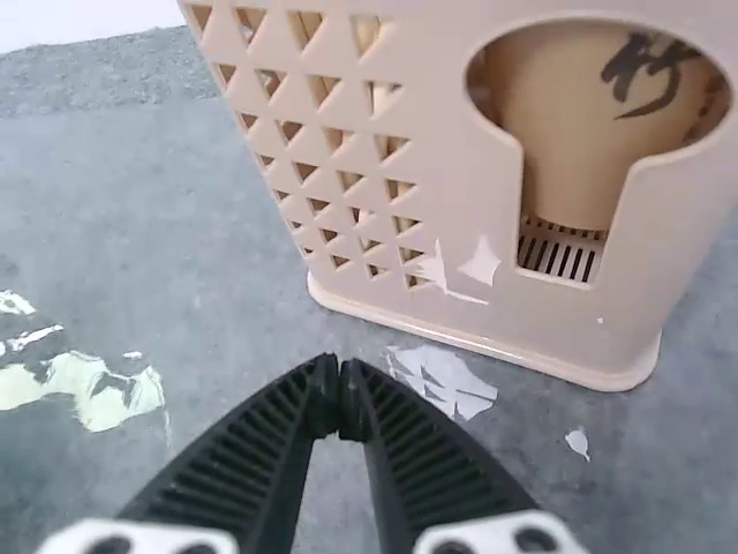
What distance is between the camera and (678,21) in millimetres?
83

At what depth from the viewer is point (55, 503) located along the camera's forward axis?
0.20 metres

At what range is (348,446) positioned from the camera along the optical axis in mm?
190

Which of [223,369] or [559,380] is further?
[223,369]

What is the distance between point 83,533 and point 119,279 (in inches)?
8.24

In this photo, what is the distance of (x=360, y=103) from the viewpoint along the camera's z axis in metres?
0.13

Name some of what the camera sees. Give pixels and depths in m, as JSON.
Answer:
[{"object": "beige plastic lattice-walled basket", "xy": [346, 207], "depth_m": 0.166}]

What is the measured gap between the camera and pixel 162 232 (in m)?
0.27

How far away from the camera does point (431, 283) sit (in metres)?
0.18

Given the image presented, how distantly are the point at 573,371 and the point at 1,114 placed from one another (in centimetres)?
41.5

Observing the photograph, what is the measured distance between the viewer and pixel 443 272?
173mm

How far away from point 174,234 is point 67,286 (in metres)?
0.06

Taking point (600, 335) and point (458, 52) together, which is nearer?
point (458, 52)

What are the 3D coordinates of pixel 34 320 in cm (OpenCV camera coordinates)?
(-16.6, 2.0, 25.0)

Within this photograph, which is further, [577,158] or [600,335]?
[600,335]

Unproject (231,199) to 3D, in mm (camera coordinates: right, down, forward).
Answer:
(-80, -42, 278)

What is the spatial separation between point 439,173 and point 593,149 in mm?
37

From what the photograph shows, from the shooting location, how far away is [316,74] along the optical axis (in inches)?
4.96
